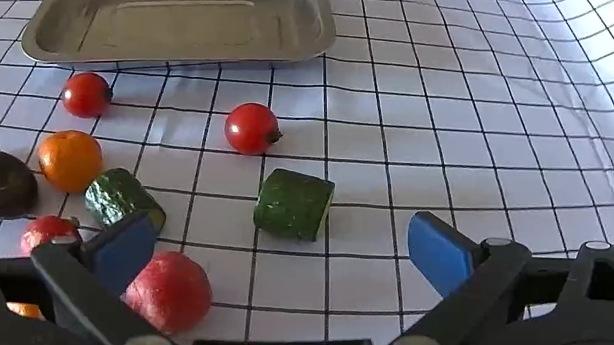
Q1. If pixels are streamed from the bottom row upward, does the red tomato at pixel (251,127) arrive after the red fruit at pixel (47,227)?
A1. yes

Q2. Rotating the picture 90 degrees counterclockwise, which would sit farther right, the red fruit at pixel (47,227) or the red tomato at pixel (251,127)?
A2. the red fruit

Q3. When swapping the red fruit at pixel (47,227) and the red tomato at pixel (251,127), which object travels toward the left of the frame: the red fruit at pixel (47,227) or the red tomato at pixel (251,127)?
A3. the red tomato

